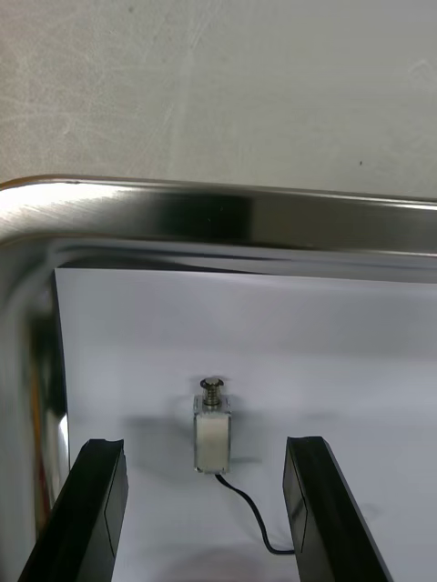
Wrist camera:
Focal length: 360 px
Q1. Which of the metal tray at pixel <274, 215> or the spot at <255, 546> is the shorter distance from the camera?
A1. The metal tray at pixel <274, 215>.

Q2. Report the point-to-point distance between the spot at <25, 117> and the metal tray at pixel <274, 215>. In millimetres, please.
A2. 73 mm.

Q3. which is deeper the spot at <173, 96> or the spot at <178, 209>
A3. The spot at <173, 96>.

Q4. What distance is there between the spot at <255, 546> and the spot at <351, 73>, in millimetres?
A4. 156 mm.

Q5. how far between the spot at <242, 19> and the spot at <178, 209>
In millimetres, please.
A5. 58 mm.

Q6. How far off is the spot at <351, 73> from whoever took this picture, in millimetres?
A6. 94 mm.

